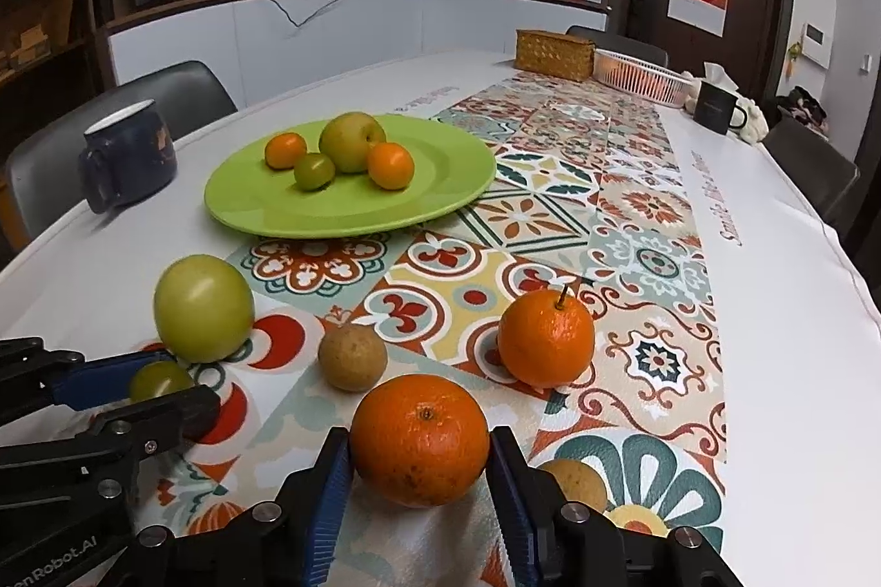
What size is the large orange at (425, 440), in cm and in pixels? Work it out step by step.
Actual span ≈ 4.0 cm
Edge pixels: (350, 440), (489, 440)
Apparent span = 489 − 350 = 139 px
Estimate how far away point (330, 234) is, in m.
0.20
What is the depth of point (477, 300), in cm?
19.8
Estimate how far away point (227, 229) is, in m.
0.25
